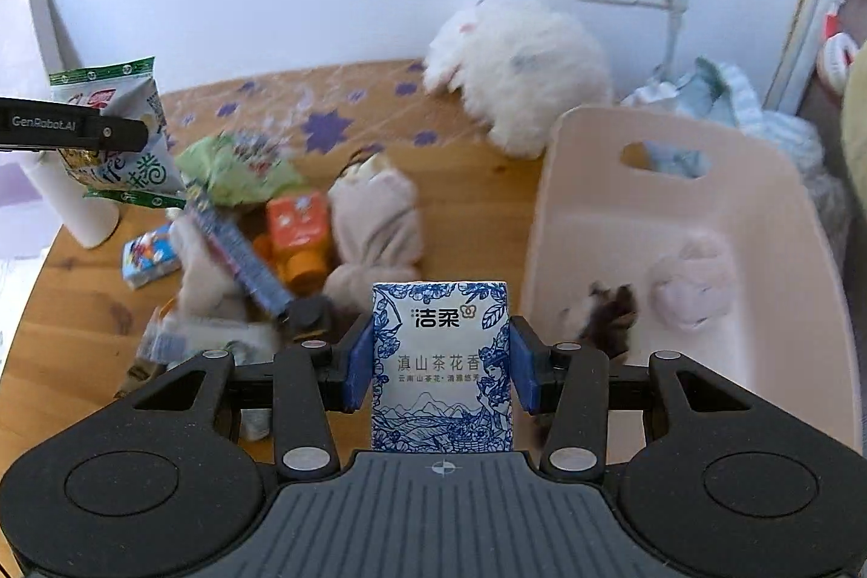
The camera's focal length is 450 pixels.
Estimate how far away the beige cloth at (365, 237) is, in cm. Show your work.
Physical span ≈ 7.0 cm
Edges: (334, 236), (421, 241)
Span in the image = √((421 − 334)² + (241 − 236)²) = 87 px
Distance = focal length × physical span / span in the image = 450 × 7.0 / 87 = 36.2 cm
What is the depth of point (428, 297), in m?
0.123
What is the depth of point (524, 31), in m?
0.389
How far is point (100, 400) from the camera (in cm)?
30.2
